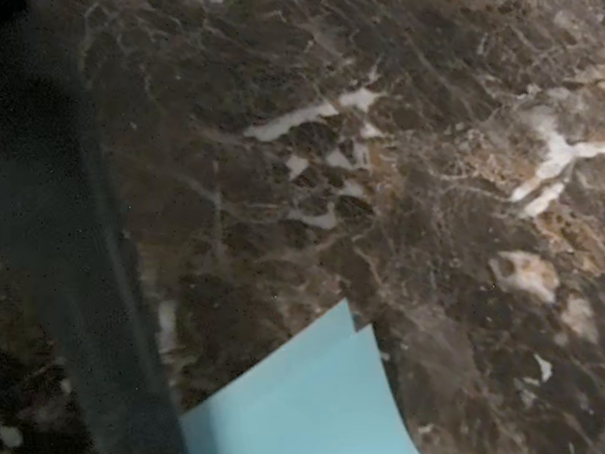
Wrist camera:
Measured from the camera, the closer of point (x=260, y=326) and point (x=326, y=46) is point (x=260, y=326).
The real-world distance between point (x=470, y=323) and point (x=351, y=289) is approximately 28 millimeters.
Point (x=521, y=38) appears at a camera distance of 182 millimeters.
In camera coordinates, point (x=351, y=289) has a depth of 131 millimeters.
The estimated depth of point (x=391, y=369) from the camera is 120 millimeters.
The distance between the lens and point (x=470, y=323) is 126 millimeters.
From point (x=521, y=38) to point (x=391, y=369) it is 118 millimeters.
